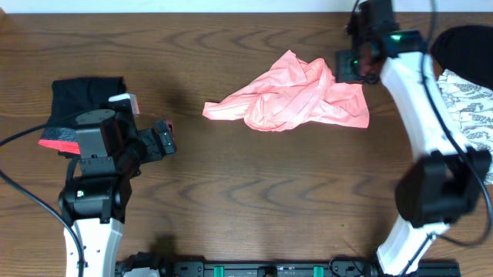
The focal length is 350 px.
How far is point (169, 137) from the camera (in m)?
0.647
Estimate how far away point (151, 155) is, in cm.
64.4
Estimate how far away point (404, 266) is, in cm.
63.3
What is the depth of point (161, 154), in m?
0.644
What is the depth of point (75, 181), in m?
0.496
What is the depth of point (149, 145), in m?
0.635
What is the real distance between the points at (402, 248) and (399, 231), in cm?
2.7
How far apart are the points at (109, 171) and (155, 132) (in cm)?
13.1
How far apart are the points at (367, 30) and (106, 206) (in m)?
0.526
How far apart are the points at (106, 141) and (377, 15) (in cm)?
49.5
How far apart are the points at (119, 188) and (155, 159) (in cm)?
15.8
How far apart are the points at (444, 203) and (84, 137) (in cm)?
51.0
